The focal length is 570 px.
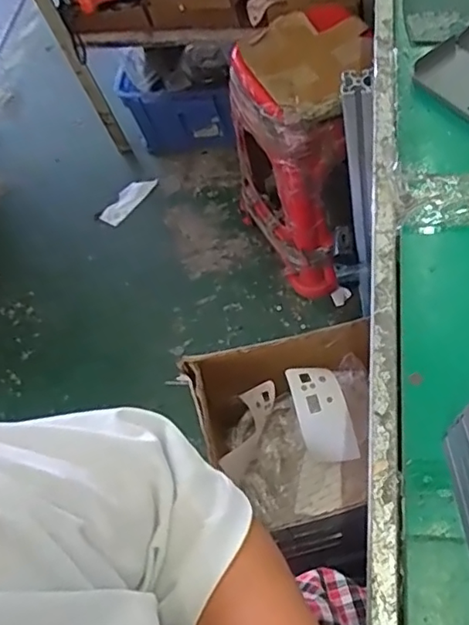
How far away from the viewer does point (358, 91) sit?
0.68 meters

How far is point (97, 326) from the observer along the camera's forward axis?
156.6 centimetres

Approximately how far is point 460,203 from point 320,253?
800mm

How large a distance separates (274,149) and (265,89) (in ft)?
0.38

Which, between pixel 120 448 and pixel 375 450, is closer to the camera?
pixel 120 448

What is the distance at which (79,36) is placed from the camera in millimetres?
1532

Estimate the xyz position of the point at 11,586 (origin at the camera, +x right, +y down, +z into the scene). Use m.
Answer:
(-0.074, 0.097, 0.214)

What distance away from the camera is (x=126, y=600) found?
0.25 m

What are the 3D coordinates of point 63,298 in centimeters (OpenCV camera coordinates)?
(-41.8, -2.6, 161.0)

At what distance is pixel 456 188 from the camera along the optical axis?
1.755 feet

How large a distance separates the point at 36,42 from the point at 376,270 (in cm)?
208.2

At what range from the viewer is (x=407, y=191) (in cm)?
55.4

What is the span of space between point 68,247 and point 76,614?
157.6 centimetres

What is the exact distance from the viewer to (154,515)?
0.979 ft

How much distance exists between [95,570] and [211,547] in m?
0.07

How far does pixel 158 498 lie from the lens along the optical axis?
0.989ft

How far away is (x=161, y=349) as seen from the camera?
1481 mm

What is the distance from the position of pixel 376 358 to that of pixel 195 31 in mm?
1230

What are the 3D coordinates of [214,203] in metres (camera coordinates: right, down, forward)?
(-0.036, -0.298, 1.662)
